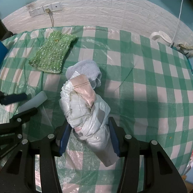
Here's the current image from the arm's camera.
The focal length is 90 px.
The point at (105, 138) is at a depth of 9 centimeters.
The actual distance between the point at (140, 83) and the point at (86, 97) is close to 13 centimeters.
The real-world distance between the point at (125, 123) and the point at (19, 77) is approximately 25 centimeters.
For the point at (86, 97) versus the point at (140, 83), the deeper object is the point at (140, 83).
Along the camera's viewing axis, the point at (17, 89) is 15 centimeters out.
